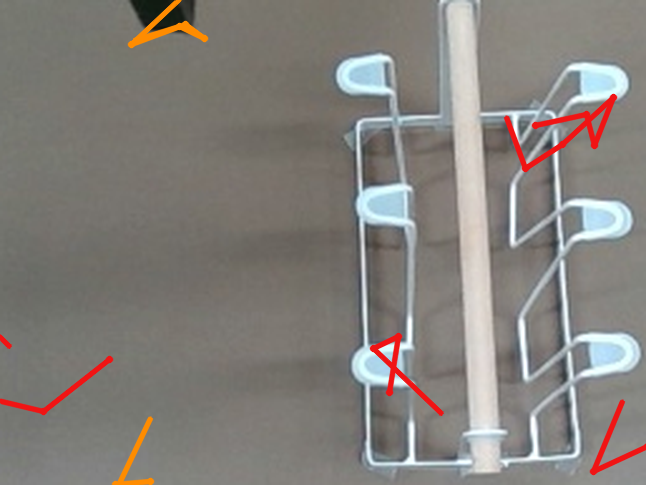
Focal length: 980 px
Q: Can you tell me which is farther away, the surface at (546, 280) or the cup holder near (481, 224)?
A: surface at (546, 280)
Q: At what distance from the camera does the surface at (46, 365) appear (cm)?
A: 64.7
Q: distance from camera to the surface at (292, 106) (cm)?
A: 67.7
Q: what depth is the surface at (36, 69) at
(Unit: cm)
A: 70.4
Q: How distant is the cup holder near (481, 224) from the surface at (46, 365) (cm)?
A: 32.9
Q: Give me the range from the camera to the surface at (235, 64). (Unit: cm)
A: 69.0
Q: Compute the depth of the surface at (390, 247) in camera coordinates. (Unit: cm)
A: 64.1
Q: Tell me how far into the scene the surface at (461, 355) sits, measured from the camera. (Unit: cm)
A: 61.7
